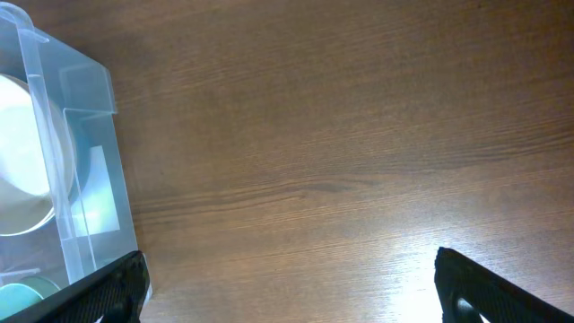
What's the approach-axis offset to the container @ (76, 239) from the fingertips?
=> Roughly 157 mm.
